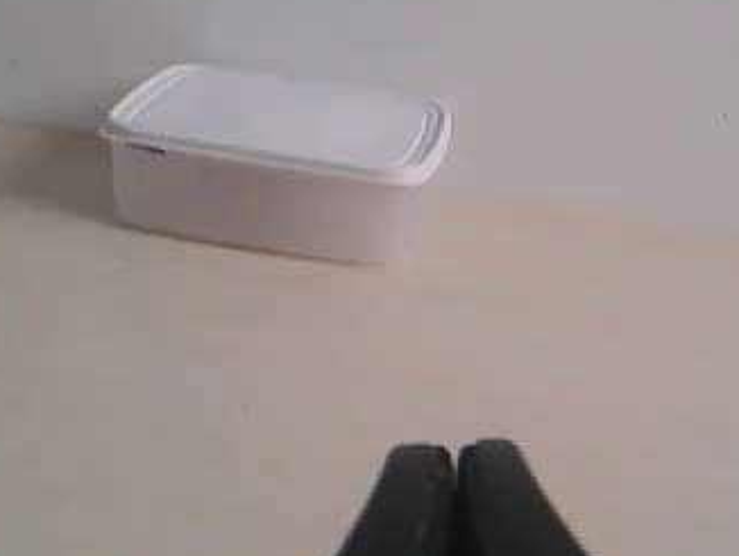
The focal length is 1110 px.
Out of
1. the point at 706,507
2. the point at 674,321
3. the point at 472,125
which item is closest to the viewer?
the point at 706,507

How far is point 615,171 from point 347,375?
0.866ft

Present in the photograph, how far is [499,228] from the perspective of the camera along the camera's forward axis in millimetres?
693

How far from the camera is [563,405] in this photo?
523 mm

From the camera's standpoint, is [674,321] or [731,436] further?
[674,321]

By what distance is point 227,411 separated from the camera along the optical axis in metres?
0.503

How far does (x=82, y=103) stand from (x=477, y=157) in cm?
26.9

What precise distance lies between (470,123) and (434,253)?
10.4 cm

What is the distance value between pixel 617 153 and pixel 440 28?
0.450ft

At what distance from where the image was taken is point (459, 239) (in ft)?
2.205

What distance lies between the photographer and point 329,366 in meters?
0.540

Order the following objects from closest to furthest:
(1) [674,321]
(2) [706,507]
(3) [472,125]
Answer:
(2) [706,507] < (1) [674,321] < (3) [472,125]

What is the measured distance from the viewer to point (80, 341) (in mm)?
545

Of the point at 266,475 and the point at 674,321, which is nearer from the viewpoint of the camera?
the point at 266,475

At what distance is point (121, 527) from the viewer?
433 millimetres

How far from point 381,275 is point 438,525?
52.6 cm

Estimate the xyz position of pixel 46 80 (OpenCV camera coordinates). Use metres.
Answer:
(-0.216, -0.133, 0.760)

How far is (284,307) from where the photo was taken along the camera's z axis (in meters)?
0.587

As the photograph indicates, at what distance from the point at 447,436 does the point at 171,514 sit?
0.410 feet

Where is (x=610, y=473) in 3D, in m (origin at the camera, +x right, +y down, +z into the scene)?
(0.104, 0.084, 0.480)

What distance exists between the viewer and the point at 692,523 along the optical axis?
1.493 ft

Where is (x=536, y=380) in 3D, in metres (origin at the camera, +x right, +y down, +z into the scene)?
(0.081, 0.049, 0.541)

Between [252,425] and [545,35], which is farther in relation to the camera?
[545,35]
